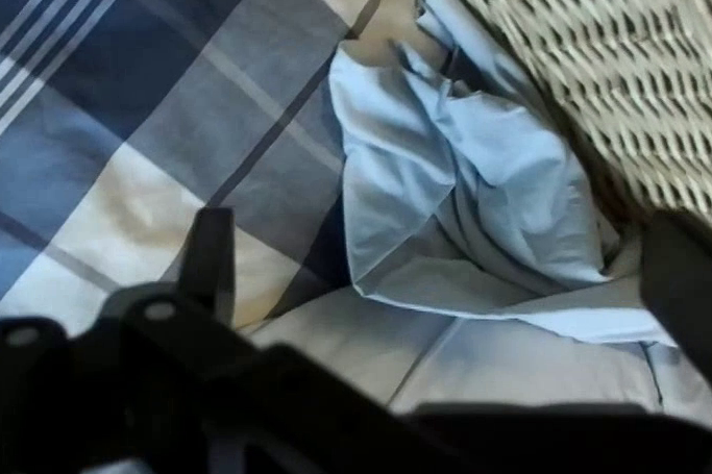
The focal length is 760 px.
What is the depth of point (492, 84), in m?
0.555
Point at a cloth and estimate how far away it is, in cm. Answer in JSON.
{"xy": [482, 241], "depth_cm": 56.1}
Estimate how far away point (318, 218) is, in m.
0.543
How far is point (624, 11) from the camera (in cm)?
45.6
